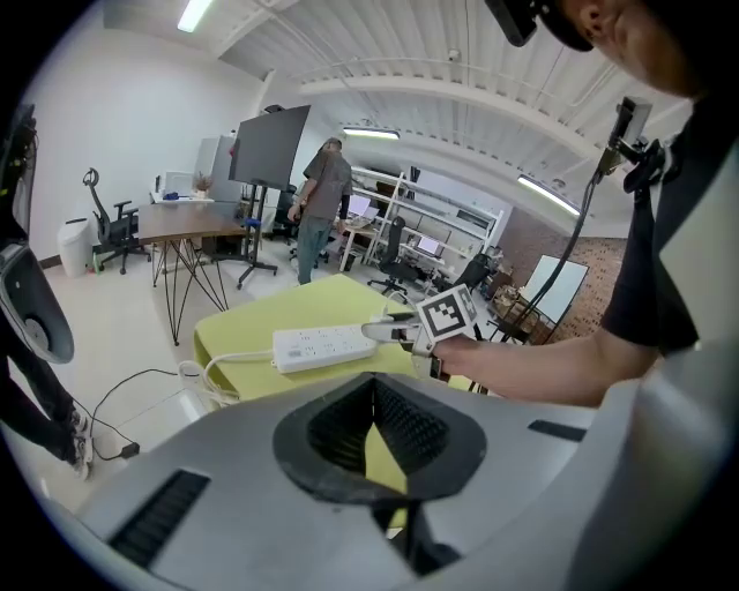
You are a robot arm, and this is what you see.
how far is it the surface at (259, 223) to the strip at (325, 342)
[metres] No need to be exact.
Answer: About 1.8 metres apart.
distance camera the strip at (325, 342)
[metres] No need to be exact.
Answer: The strip at (325, 342) sits about 0.4 metres away.
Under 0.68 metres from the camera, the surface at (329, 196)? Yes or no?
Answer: no
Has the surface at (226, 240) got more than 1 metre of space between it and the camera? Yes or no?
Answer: yes
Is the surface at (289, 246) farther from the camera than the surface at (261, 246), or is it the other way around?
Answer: The surface at (289, 246) is farther.
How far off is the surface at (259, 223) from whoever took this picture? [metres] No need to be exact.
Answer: Roughly 1.5 metres.
